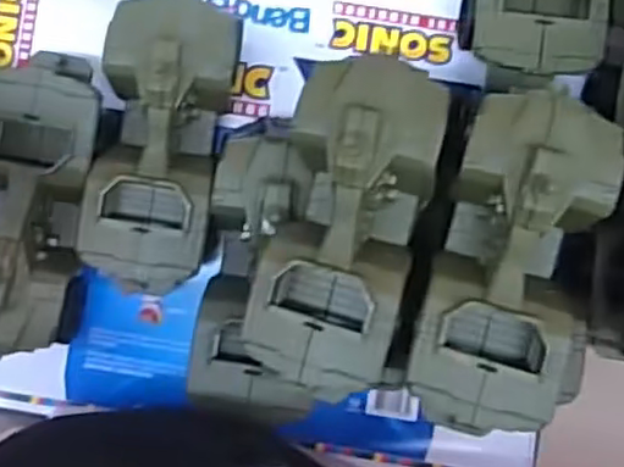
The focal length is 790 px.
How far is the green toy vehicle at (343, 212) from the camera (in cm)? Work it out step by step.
Opposite edges: (400, 60), (313, 402)
True size ~ 19.4 cm
Size in pixels = sqrt((400 - 313)**2 + (402 - 60)**2) = 353 px
Depth = focal length * true size / size in pixels = 790 * 19.4 / 353 = 43.4 cm
